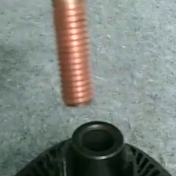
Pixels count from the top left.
[INFO] depth of the surface at [144, 44]: 32 centimeters.
[INFO] the surface at [67, 64] depth from viewpoint: 8 centimeters.
[INFO] the surface at [144, 44] distance from the surface at [164, 35]: 3 centimeters.
